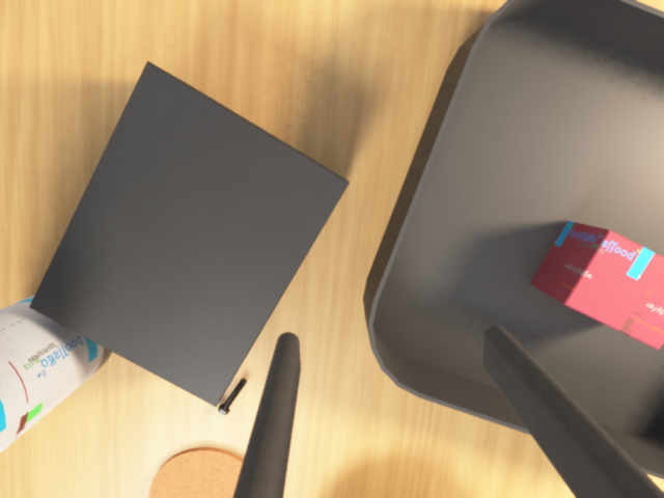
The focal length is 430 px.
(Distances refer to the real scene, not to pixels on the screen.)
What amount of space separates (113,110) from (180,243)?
0.388 feet

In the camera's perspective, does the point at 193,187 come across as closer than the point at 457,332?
Yes

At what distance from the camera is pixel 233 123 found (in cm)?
22.1

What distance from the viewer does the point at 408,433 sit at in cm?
32.4

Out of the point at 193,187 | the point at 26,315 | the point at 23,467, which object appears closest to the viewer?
the point at 193,187

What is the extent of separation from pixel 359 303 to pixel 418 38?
17.9 cm

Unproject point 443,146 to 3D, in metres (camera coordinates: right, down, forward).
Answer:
(0.073, -0.067, 0.282)

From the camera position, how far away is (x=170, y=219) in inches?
9.08

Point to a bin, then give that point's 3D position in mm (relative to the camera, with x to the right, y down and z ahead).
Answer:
[506, 202], at (117, -31, 288)

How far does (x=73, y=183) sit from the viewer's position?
29.2 cm

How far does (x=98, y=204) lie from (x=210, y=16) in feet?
0.457

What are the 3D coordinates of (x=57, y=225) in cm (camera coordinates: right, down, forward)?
(-19.0, -1.6, 29.7)

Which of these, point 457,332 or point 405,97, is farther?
point 457,332

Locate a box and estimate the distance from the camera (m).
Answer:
(186, 237), 0.232 m

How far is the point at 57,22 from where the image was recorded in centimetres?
27.3

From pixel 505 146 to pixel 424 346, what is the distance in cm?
14.7

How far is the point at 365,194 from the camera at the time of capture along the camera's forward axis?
291mm

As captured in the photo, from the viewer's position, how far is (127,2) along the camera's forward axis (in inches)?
10.66

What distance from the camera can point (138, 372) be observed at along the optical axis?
12.48 inches

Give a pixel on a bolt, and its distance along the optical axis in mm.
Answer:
[232, 396], 313 mm
